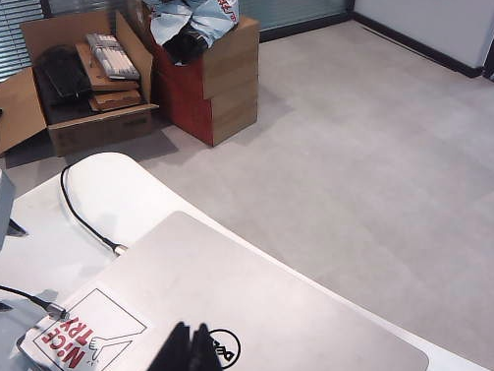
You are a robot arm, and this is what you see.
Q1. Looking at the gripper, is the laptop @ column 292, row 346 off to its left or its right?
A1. right

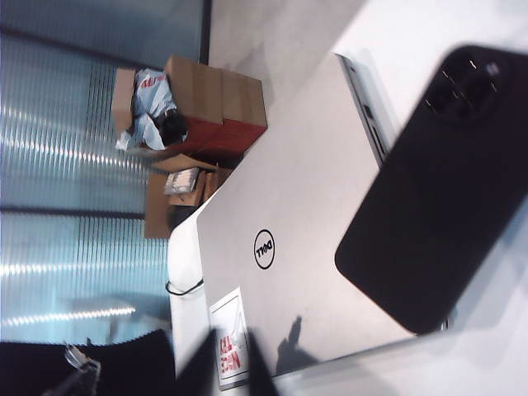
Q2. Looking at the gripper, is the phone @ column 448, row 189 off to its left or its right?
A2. right

